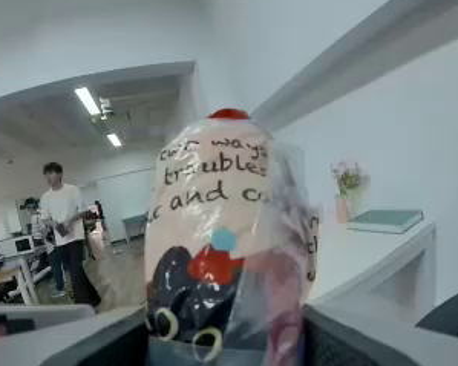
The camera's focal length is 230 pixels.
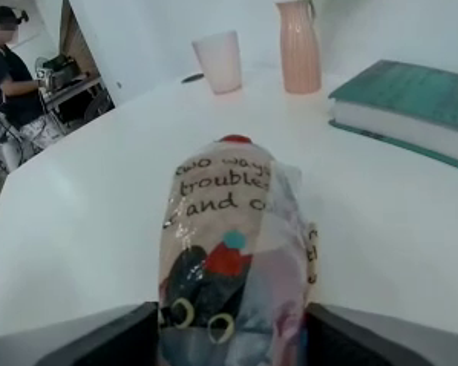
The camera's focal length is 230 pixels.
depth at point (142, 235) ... 0.2 m
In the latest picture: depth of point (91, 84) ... 1.9 m
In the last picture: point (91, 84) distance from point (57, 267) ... 2.3 m
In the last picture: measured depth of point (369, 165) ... 0.2 m
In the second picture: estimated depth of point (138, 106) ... 0.5 m
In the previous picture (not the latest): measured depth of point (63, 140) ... 4.9 m
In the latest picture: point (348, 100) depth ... 0.2 m
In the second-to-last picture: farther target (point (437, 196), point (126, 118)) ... Point (126, 118)
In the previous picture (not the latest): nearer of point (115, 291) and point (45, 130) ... Point (115, 291)
